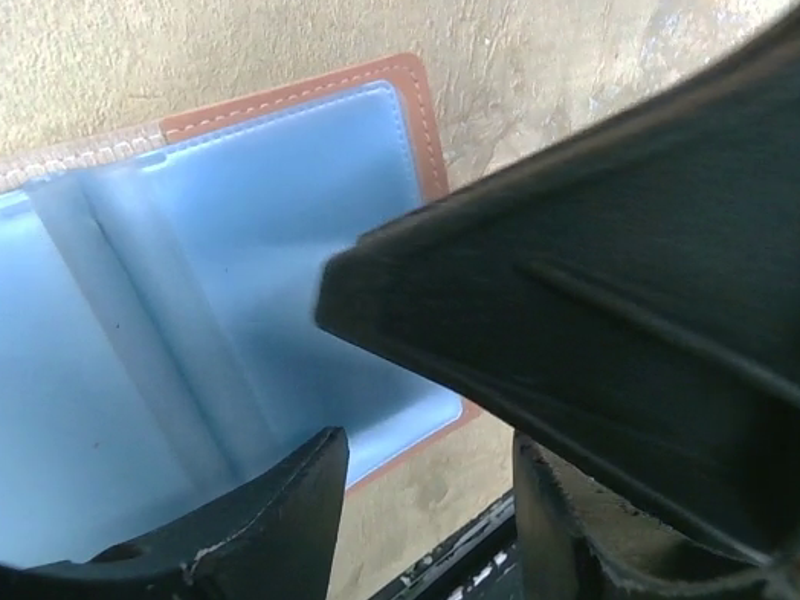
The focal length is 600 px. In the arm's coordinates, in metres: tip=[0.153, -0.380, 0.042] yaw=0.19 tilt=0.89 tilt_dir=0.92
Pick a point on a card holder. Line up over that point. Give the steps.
Card holder: pixel (150, 361)
Going straight down, the gripper lands at: (372, 410)
Offset right in the image ≈ -0.055 m
Offset up in the image ≈ 0.027 m
Image right, in the arm's axes = (cos(yaw), sin(yaw)) = (cos(0.19), sin(0.19)) = (0.982, 0.189)
Image up, in the arm's axes = (-sin(yaw), cos(yaw)) = (-0.189, 0.982)
Move = offset right × image right + offset up × image up = -0.055 × (0.982, 0.189) + 0.027 × (-0.189, 0.982) = (-0.059, 0.016) m
Goal = tip + move = (0.153, -0.380) + (-0.059, 0.016) = (0.094, -0.364) m
Distance to move = √((-0.059)² + 0.016²) = 0.061 m
Lined up before moving (within 0.02 m)? 0.061 ≥ 0.02, so no
